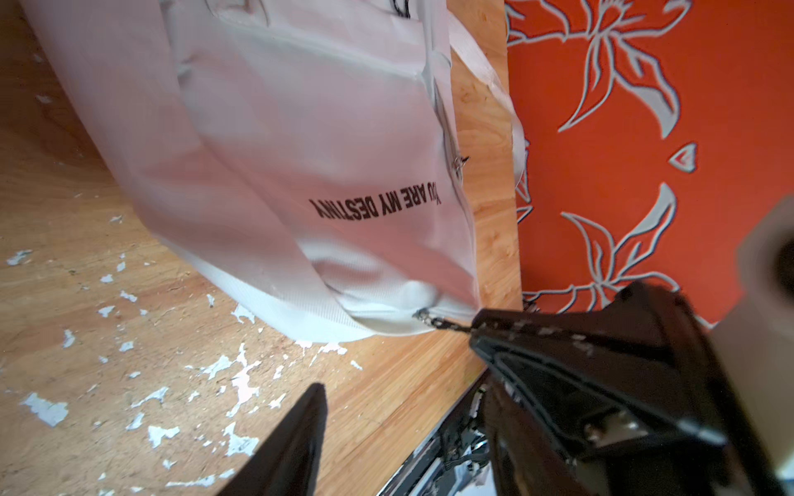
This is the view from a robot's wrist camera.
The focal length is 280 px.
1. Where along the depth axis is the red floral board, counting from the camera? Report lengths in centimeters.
48.0cm
